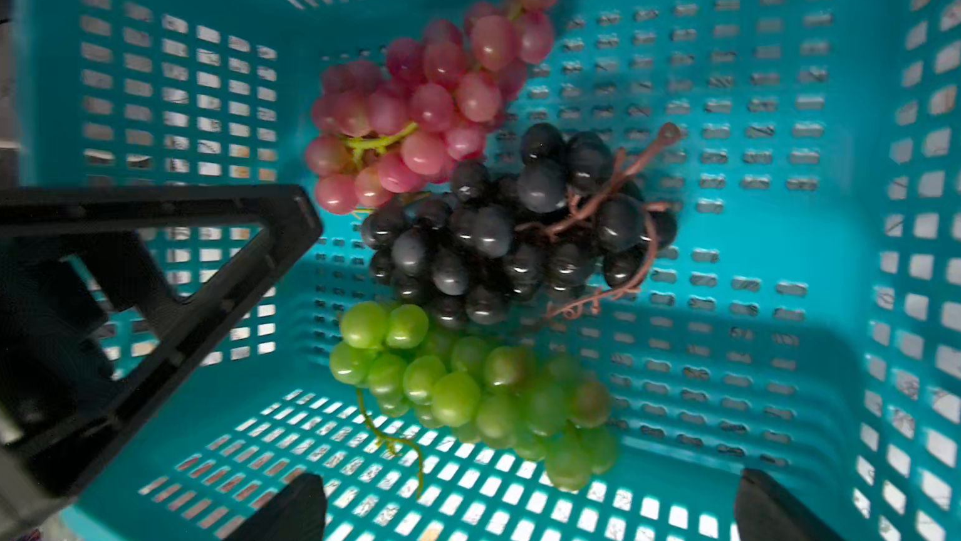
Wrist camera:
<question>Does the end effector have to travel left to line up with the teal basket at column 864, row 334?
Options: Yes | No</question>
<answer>No</answer>
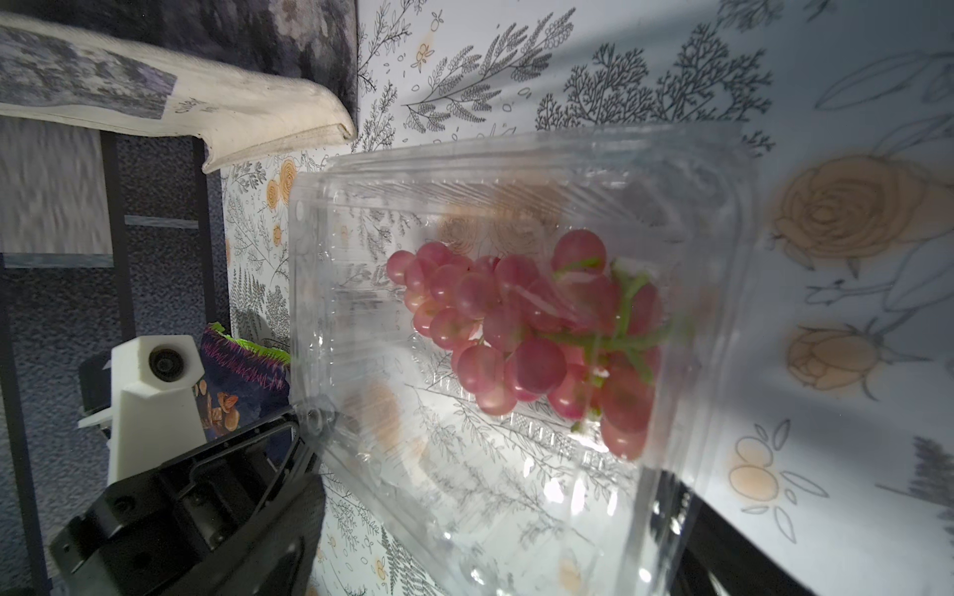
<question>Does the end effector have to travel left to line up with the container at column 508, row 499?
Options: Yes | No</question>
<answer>No</answer>
